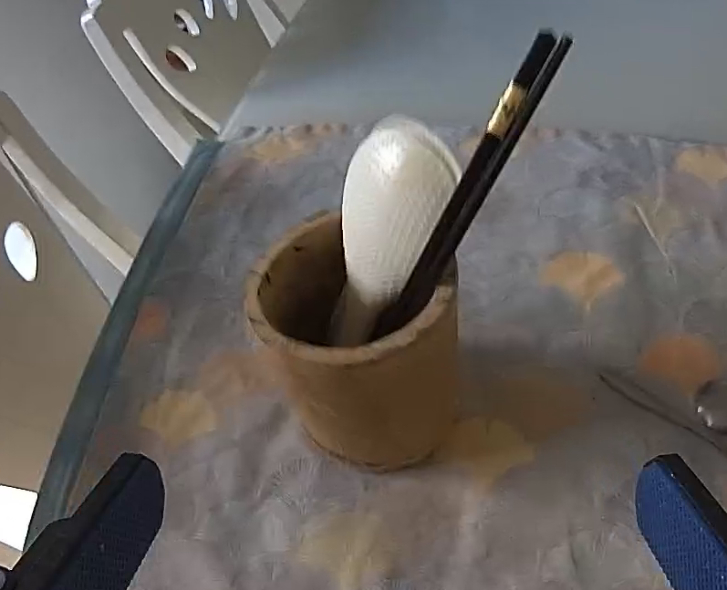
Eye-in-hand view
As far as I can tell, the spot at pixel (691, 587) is 77 millimeters from the camera.
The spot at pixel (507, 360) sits 348 millimeters from the camera.
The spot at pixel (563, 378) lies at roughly 334 millimeters from the camera.
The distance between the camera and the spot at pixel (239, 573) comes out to 285 millimeters.
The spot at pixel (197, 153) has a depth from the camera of 525 millimeters.
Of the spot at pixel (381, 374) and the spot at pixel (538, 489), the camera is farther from the spot at pixel (538, 489).
